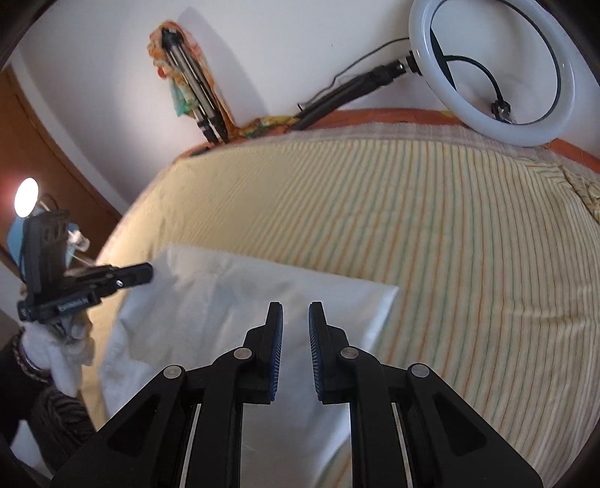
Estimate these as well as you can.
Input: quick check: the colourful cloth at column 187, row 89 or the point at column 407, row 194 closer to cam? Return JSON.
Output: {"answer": "point at column 407, row 194"}
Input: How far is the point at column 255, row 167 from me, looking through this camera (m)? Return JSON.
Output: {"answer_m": 0.306}
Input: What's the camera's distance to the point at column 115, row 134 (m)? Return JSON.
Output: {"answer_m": 0.589}
